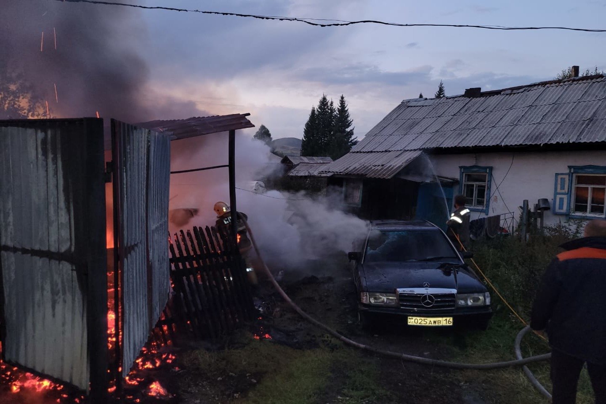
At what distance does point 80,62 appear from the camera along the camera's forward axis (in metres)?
14.6

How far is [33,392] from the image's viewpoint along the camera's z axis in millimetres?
3934

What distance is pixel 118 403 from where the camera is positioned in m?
3.78

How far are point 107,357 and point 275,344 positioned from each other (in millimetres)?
2752

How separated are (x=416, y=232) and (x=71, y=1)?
8.74 meters

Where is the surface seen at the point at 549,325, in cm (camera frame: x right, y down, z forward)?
(207, 104, 339)

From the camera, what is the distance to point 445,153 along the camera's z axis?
571 inches

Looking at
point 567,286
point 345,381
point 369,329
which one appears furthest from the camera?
point 369,329

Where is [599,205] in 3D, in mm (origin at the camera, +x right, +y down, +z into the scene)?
(8264, 100, 11234)

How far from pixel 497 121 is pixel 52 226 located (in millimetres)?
14327

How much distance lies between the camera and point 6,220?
144 inches

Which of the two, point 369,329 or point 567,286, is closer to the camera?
point 567,286

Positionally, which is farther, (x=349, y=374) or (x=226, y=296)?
(x=226, y=296)

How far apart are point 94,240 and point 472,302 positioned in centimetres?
500

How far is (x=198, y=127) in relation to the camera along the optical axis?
226 inches

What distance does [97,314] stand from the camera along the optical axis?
10.5 feet

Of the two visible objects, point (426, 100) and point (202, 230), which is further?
point (426, 100)

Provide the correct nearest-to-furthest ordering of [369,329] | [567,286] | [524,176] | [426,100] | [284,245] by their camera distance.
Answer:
[567,286]
[369,329]
[284,245]
[524,176]
[426,100]

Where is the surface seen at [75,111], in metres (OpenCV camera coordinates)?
(-8.16, -3.24, 14.48)

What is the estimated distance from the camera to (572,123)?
39.3 ft

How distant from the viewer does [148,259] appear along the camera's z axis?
165 inches

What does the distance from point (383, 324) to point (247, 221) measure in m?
4.50

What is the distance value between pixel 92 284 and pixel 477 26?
10.4 m
